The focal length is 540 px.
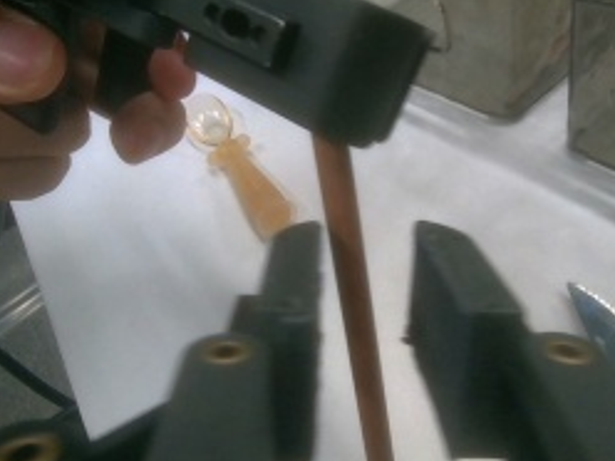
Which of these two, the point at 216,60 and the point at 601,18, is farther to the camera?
the point at 601,18

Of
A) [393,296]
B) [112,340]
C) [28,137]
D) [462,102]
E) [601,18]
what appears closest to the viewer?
[28,137]

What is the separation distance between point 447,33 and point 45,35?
191mm

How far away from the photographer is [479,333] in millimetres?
72

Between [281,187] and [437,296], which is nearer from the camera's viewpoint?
[437,296]

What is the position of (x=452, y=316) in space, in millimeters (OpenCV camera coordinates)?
(21, 12, 78)

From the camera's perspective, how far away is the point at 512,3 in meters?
0.22

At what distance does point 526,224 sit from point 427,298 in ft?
0.50

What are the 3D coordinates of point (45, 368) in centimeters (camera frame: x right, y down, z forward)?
(-55.0, 29.0, 114.4)

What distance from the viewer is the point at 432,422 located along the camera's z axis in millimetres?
182

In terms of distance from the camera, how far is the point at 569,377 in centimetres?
6.3

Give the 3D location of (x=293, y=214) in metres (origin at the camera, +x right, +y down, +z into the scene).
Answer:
(-0.007, -0.008, 0.269)

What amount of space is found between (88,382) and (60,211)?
131 mm

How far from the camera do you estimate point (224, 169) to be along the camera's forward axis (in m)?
0.30

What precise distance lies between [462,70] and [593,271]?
0.386 ft

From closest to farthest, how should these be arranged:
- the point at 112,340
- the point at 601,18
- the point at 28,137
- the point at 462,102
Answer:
the point at 28,137
the point at 601,18
the point at 112,340
the point at 462,102

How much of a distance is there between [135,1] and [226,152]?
0.21 meters

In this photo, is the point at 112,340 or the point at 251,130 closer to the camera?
the point at 112,340

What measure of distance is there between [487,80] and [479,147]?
1.25 inches

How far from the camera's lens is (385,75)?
8.9cm

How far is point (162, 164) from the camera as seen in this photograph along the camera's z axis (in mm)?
329

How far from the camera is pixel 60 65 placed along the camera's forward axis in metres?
0.12

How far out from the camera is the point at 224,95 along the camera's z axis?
360 millimetres
